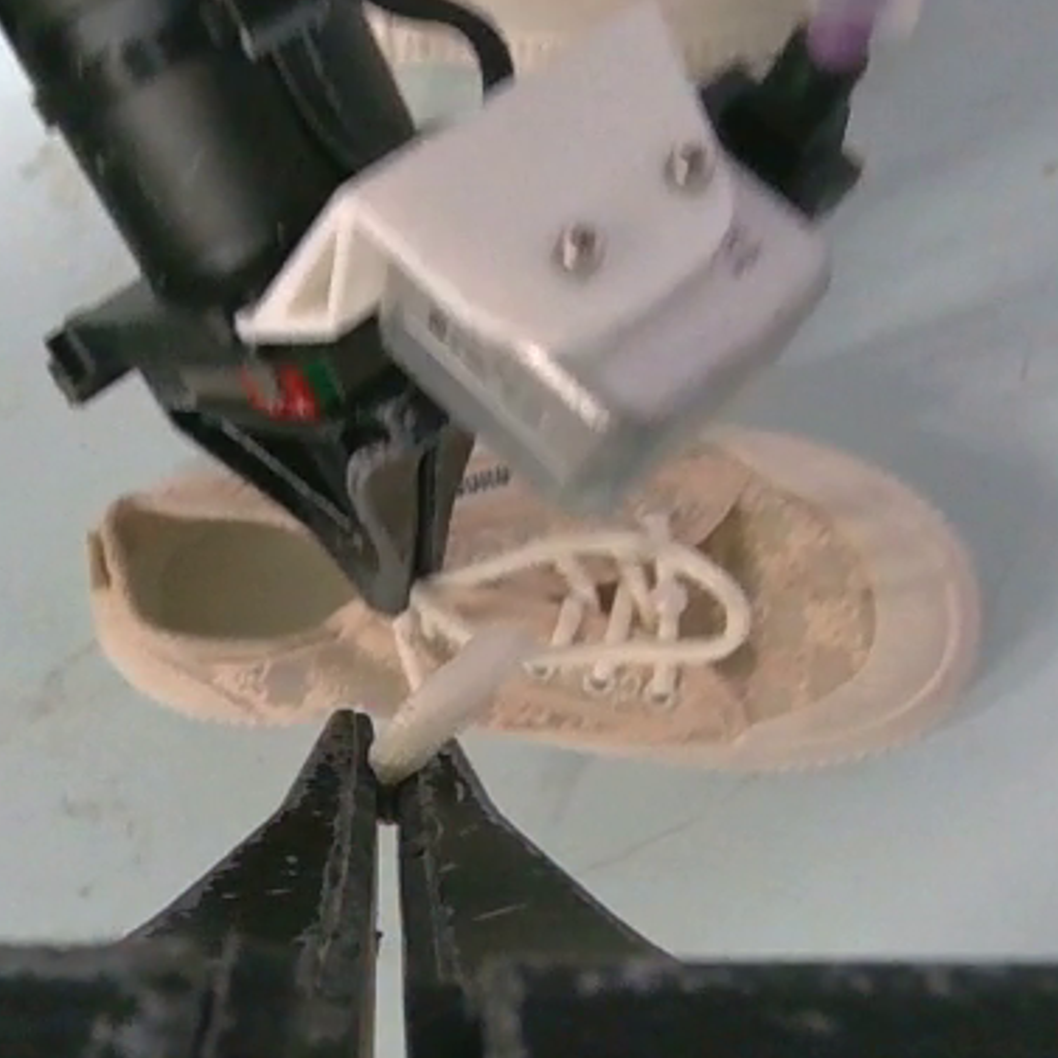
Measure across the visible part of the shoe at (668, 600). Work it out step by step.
Actual size ≈ 23.0 cm
Opposite edges: (94, 600), (978, 600)
Apparent size = 978 - 94 = 884 px
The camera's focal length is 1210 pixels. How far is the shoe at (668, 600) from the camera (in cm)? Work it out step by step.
Distance = focal length × actual size / apparent size = 1210 × 23.0 / 884 = 31.5 cm
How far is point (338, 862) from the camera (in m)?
0.096
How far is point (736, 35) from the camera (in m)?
0.359
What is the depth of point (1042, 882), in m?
0.347
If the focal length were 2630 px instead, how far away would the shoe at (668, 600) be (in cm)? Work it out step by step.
Distance = focal length × actual size / apparent size = 2630 × 23.0 / 884 = 68.4 cm
